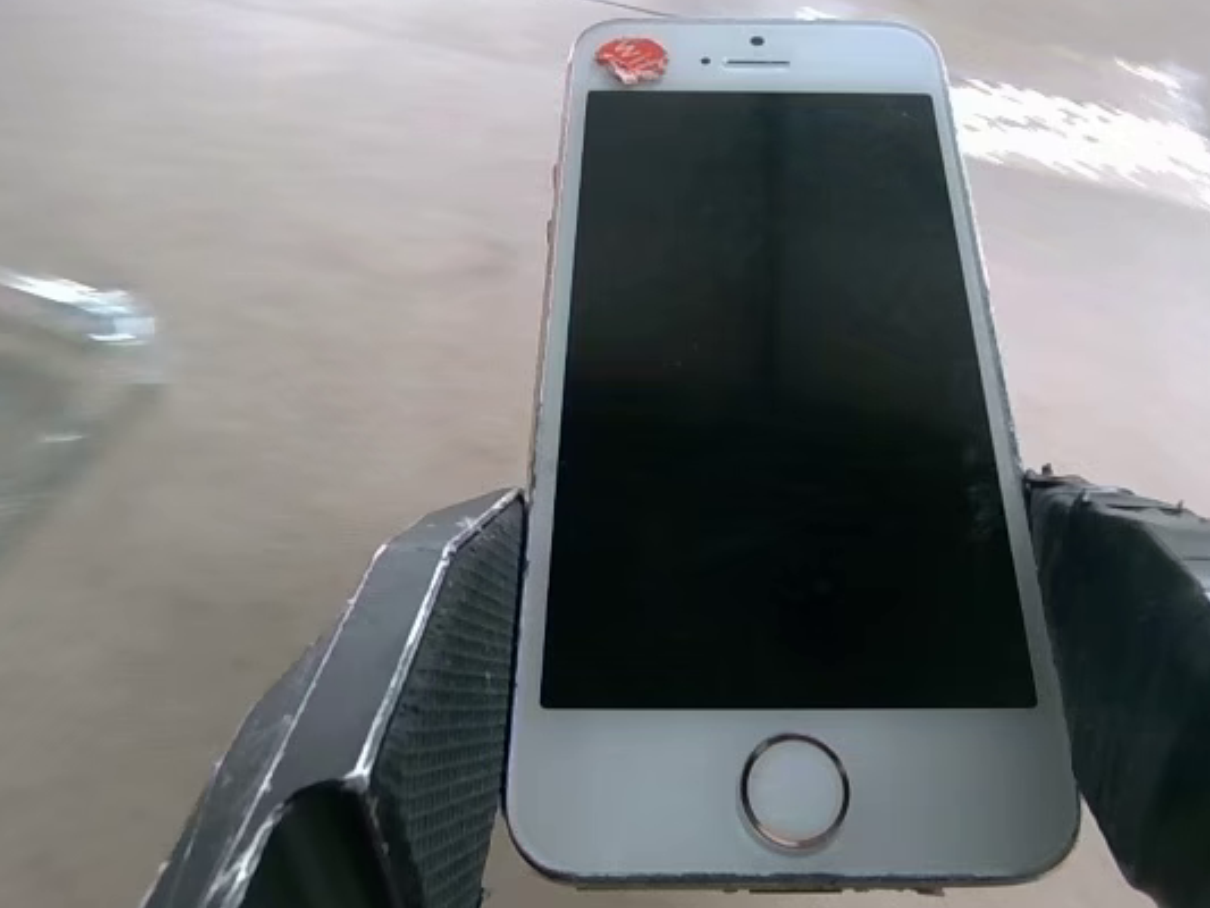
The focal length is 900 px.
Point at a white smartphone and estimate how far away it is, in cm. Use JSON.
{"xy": [786, 682], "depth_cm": 8.9}
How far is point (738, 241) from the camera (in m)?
0.115
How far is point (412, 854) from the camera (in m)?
0.063
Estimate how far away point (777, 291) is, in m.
0.111
